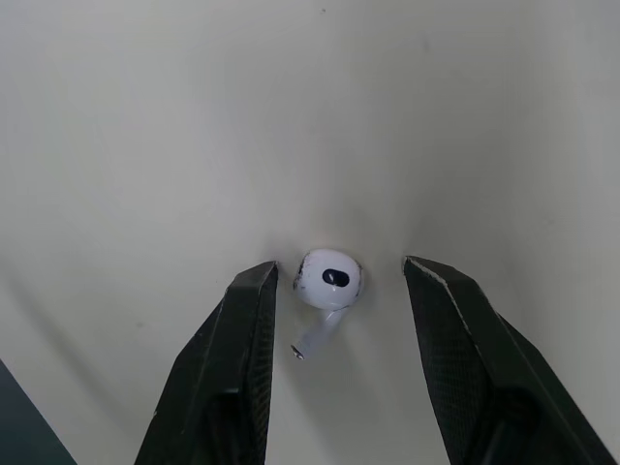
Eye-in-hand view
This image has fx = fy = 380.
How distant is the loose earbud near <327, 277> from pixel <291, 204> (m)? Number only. 0.021
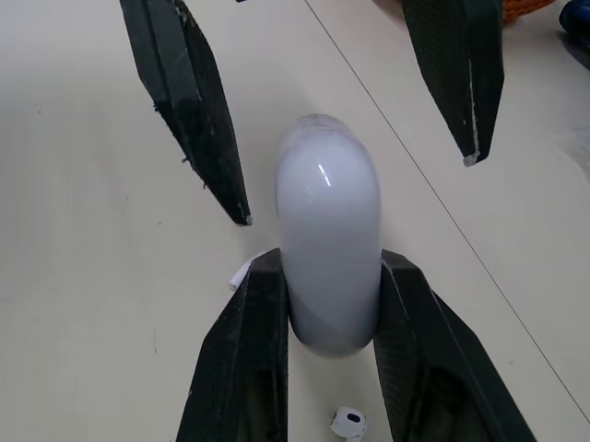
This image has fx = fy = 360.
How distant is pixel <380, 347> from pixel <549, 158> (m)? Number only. 0.334
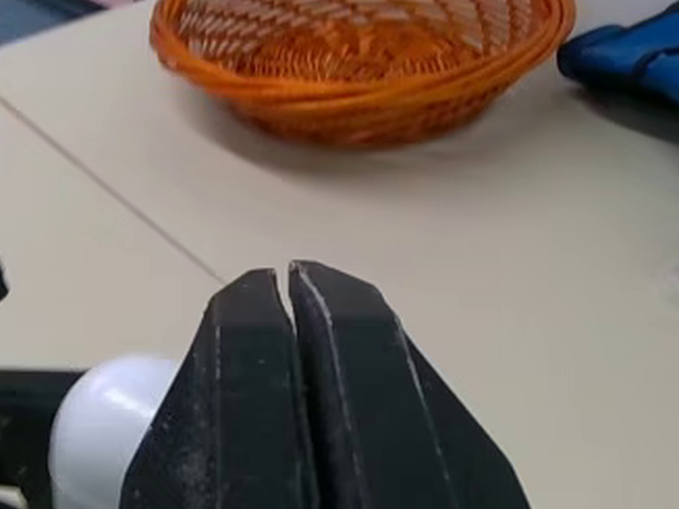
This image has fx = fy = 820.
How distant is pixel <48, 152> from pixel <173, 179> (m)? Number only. 0.095
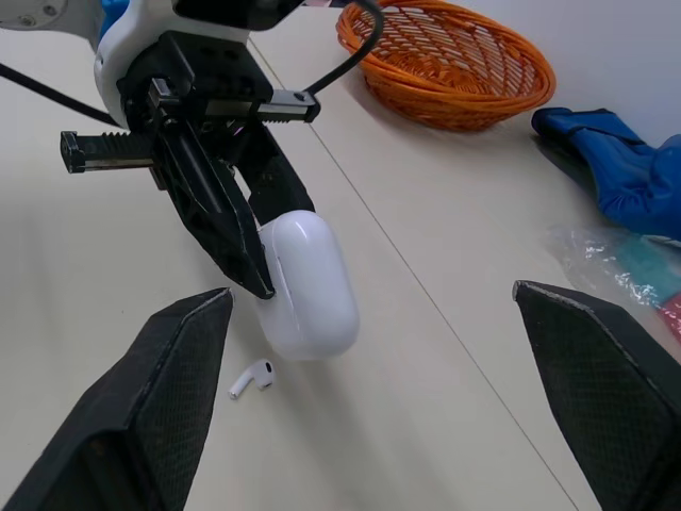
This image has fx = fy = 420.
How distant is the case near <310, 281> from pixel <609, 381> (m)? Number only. 0.086
